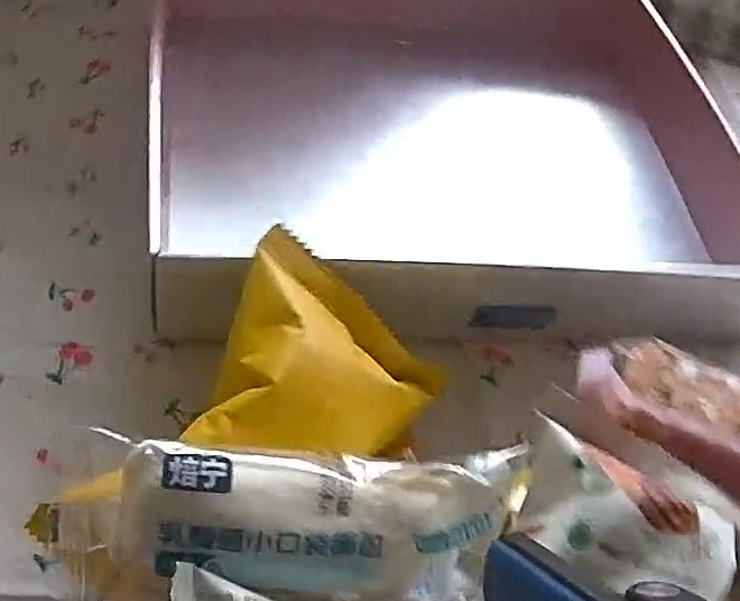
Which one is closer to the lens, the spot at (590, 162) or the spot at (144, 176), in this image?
the spot at (144, 176)

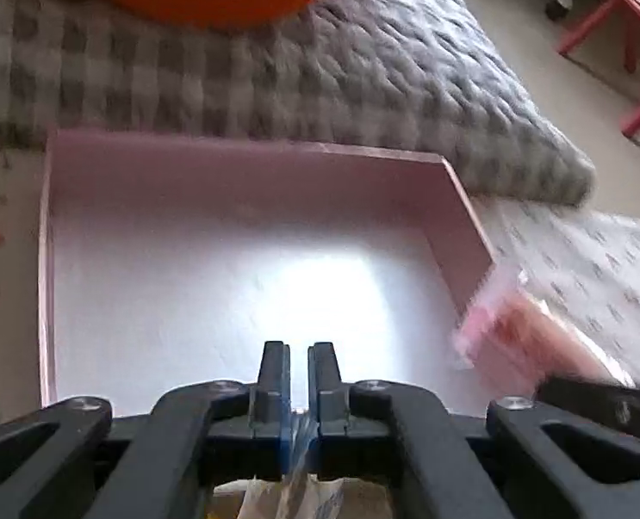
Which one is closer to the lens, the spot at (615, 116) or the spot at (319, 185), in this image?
the spot at (319, 185)

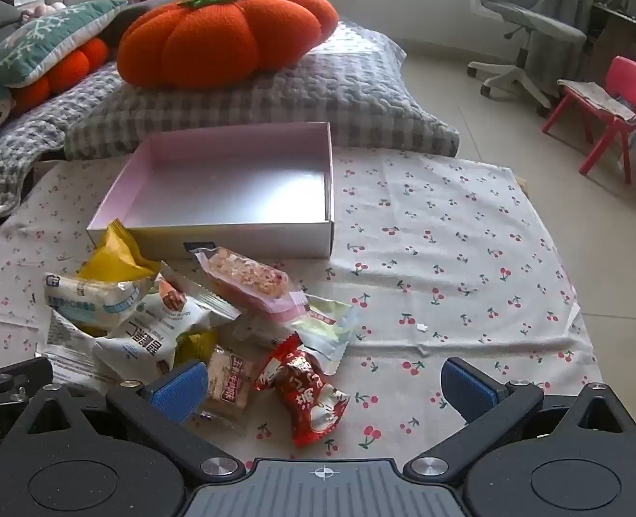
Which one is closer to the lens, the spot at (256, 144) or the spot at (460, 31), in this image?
the spot at (256, 144)

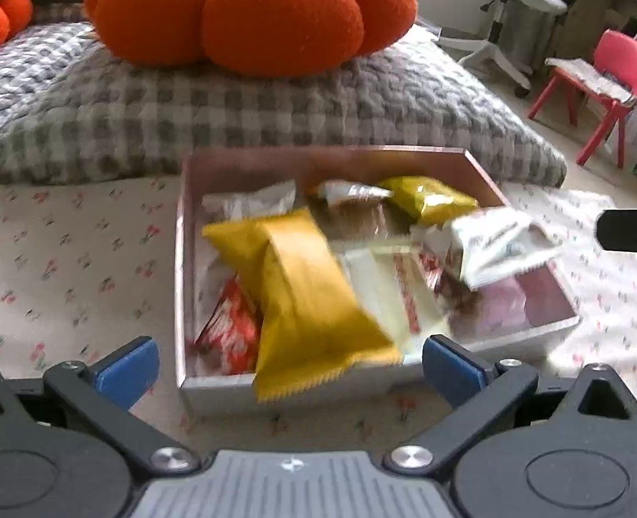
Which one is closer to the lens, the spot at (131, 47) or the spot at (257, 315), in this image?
the spot at (257, 315)

